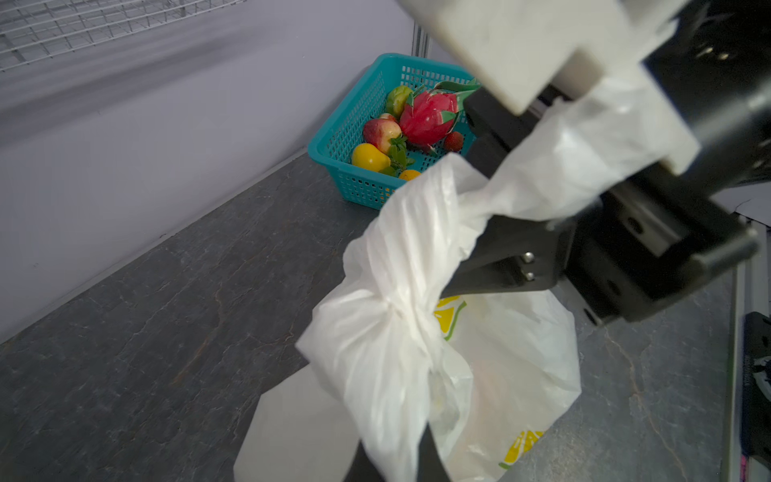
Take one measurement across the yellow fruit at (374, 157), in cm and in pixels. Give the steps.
True size ~ 6.6 cm
Endpoints: (353, 152), (390, 162)
Apparent size = sqrt((390 - 353)**2 + (162 - 152)**2) = 38 px
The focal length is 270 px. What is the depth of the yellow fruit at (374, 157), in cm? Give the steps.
Depth = focal length * true size / apparent size = 270 * 6.6 / 38 = 46.9 cm
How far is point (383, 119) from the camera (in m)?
0.489
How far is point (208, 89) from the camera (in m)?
0.393
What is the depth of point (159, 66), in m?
0.340
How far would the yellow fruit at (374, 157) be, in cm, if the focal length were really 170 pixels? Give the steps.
Depth = focal length * true size / apparent size = 170 * 6.6 / 38 = 29.5 cm
